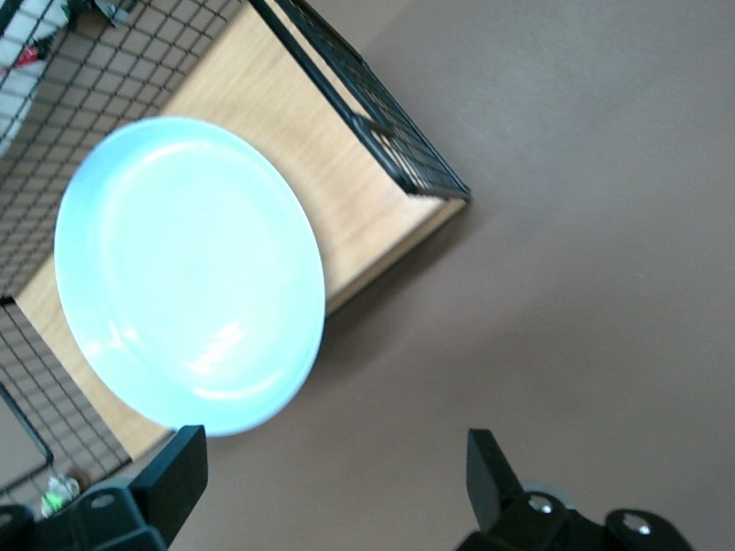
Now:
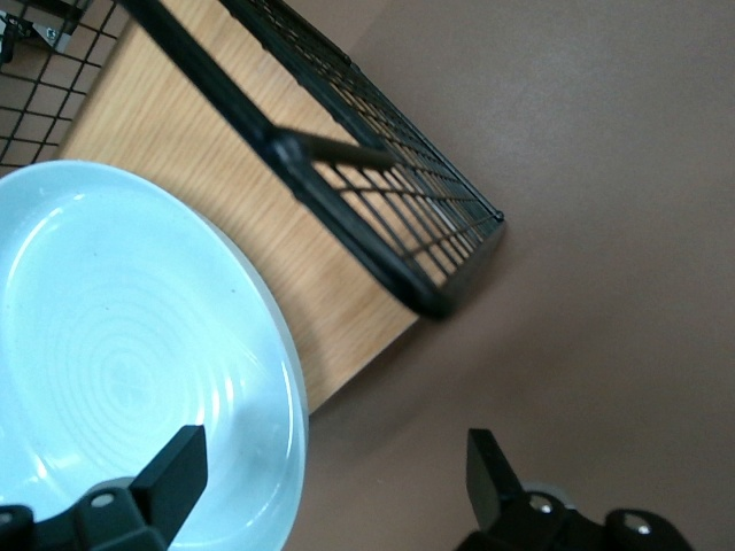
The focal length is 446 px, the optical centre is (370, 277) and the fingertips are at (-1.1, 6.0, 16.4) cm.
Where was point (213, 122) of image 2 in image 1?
[275, 100]
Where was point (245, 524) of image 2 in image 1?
[263, 383]
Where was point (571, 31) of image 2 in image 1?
[530, 55]
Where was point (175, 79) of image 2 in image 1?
[251, 70]
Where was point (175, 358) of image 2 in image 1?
[232, 258]
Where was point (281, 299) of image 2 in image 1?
[313, 220]
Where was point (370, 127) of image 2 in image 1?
[381, 113]
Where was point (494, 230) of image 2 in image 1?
[460, 198]
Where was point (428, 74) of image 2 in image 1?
[422, 76]
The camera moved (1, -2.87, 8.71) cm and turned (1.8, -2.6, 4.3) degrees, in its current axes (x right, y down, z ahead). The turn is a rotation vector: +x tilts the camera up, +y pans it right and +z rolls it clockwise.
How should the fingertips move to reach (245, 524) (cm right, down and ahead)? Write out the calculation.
Match in image 1: (263, 383)
Lens distortion: small
With the camera's turn undone = (263, 383) rotated by (-1.8, 2.6, -4.3) degrees = (292, 404)
Parallax in y = 404 − 524 = -120 px
Pixels from centre = 404 − 277 = 127 px
Depth = (focal length × move down − pixels from centre × move ahead) ÷ parallax = (446 × (-2.87) − 127 × 8.71) ÷ (-120) = (-1280.02 − 1106.17) ÷ (-120) = -2386.19 ÷ (-120) = 19.9 cm
Right of the camera = (x − centre x) × depth ÷ focal length = (245 − 370) × 19.9 ÷ 446 = -5.6 cm
Down from the camera = (y − centre y) × depth ÷ focal length = (524 − 277) × 19.9 ÷ 446 = 11.0 cm
From the fingertips = (right, down, depth) − fingertips = (-5.6, 11.0, 19.9) − (-1.1, 6.0, 16.4) = (-4.5, 5.0, 3.5) cm
Between the fingers? no
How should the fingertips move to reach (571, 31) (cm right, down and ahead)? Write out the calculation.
Match in image 1: (530, 55)
Lens distortion: small
With the camera's turn undone = (530, 55) rotated by (-1.8, 2.6, -4.3) degrees = (534, 57)
Parallax in x = 534 − 571 = -37 px
Pixels from centre = 534 − 370 = 164 px
Depth = (focal length × move right − pixels from centre × move ahead) ÷ parallax = (446 × 1 − 164 × 8.71) ÷ (-37) = (446 − 1428.44) ÷ (-37) = -982.44 ÷ (-37) = 26.6 cm
Right of the camera ≈ 12.1 cm
Down from the camera ≈ -14.9 cm
From the fingertips = (right, down, depth) − fingertips = (12.1, -14.9, 26.6) − (-1.1, 6.0, 16.4) = (13.2, -20.9, 10.2) cm
Between the fingers? no
